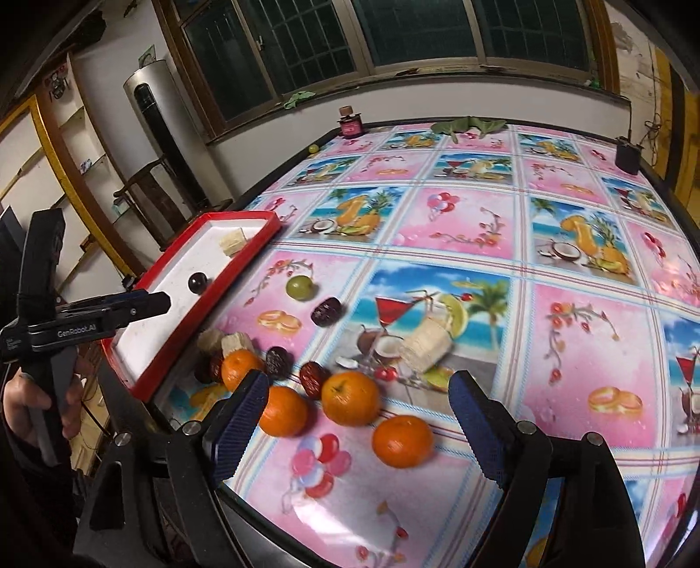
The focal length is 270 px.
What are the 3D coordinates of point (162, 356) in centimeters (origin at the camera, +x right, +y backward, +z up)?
(-20.5, -22.5, -5.9)

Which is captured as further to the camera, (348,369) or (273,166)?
(273,166)

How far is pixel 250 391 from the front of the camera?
0.093 m

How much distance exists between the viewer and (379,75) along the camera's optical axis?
105.9 cm

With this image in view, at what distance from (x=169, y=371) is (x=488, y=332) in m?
0.319

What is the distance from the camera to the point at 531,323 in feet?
0.570

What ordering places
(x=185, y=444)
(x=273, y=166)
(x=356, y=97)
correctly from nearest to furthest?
(x=185, y=444)
(x=356, y=97)
(x=273, y=166)

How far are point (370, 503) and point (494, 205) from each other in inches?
12.56

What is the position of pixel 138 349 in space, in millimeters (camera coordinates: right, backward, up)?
(-305, -278, -68)

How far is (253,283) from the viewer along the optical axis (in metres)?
0.302

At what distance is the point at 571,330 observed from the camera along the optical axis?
0.517ft

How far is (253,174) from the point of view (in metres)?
1.801

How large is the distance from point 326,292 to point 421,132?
1.648 feet

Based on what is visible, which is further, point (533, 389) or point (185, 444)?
point (533, 389)

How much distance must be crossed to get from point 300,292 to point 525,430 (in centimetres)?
21.5

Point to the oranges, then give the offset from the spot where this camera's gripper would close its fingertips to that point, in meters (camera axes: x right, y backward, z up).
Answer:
[350,398], offset (-0.005, -0.020, -0.020)

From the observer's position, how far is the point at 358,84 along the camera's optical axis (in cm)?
107.8

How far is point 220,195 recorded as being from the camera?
181.1 centimetres
